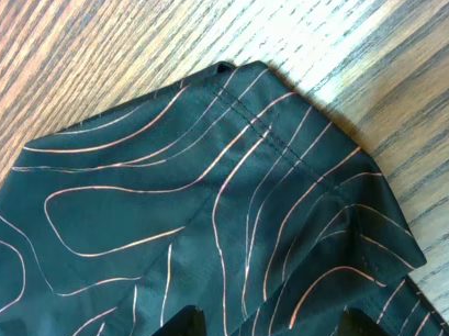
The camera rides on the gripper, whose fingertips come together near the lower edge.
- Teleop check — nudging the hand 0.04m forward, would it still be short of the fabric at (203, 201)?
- yes
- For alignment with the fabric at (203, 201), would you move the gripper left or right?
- left
